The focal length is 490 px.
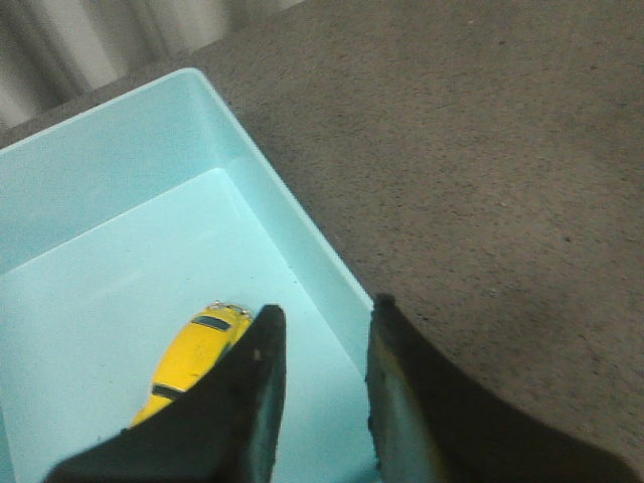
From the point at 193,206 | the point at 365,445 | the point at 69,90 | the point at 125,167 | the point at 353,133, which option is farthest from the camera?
the point at 69,90

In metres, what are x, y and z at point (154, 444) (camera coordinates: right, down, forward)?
(-0.020, 0.026, 0.058)

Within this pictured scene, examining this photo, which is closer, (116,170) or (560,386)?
(560,386)

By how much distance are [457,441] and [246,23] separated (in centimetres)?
58.6

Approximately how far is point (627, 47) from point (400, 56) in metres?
0.225

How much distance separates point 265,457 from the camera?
0.093m

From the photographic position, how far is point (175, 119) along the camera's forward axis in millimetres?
382

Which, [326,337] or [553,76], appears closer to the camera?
[326,337]

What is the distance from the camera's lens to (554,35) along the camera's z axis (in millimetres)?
524

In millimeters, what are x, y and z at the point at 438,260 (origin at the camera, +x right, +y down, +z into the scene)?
(88, 30, 379)

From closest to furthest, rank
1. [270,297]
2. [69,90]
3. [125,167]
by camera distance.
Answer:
[270,297] < [125,167] < [69,90]

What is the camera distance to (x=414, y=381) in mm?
86

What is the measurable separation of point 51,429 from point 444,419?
1.106 ft

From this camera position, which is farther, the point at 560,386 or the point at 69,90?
the point at 69,90

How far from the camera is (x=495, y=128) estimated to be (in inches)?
17.90

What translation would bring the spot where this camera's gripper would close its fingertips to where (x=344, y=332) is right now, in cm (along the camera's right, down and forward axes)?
(1.4, 3.7, 19.8)

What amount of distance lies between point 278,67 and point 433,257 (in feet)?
0.913

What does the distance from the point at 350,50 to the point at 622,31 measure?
0.281 meters

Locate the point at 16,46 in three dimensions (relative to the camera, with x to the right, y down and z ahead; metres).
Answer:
(-0.293, -0.167, 0.480)

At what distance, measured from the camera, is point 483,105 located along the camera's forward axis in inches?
18.64

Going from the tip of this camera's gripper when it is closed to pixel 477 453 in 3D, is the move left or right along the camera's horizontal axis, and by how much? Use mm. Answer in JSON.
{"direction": "right", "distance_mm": 19}

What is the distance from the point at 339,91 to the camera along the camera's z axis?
50.3 cm

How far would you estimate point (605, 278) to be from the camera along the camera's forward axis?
35.9 centimetres

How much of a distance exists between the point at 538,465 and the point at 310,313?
308 mm

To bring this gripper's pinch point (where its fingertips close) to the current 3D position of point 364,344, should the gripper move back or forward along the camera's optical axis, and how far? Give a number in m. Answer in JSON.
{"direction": "forward", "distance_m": 0.166}

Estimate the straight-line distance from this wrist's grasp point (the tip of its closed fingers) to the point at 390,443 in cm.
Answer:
2.6

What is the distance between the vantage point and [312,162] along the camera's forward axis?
1.469 ft
